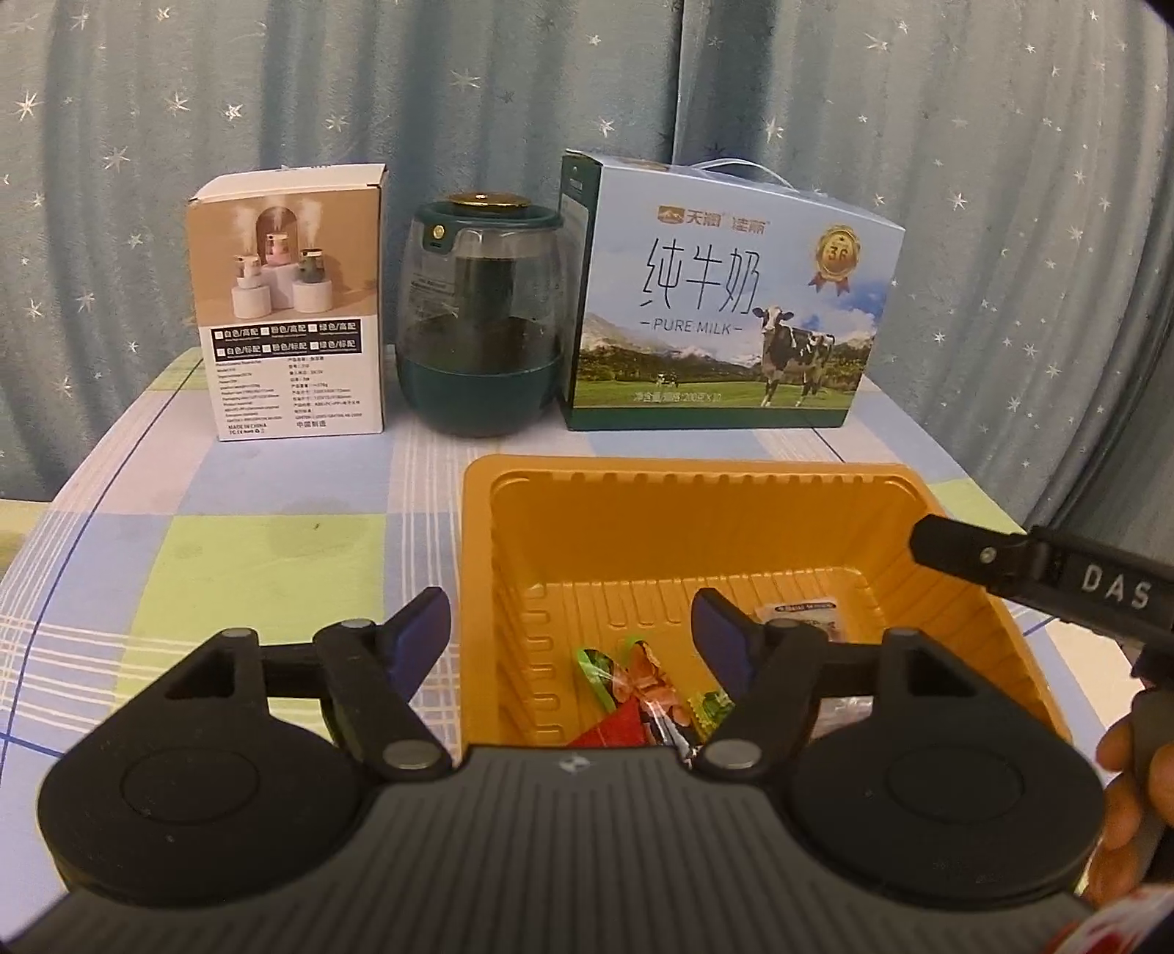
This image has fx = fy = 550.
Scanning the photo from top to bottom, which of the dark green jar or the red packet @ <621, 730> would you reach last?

the red packet

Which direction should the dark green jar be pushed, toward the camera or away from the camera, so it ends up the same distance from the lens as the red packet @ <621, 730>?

toward the camera

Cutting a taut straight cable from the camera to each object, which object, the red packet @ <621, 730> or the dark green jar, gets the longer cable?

the dark green jar

